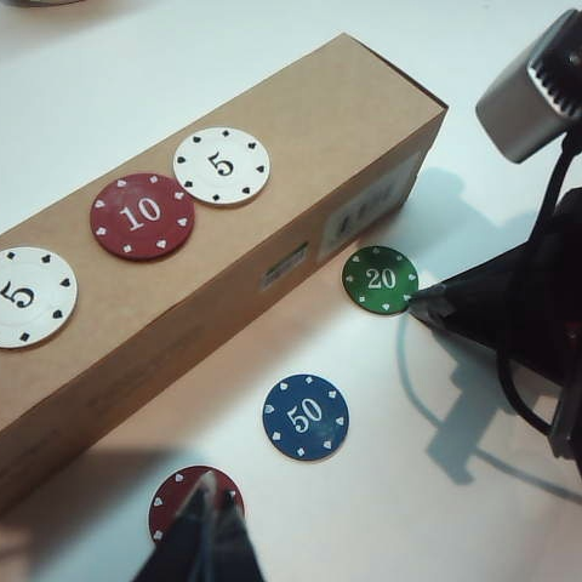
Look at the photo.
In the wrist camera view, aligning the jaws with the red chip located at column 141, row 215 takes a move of 3.8 cm to the left and 0.5 cm up.
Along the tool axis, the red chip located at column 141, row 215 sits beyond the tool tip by 12.8 cm.
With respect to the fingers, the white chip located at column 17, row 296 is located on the left.
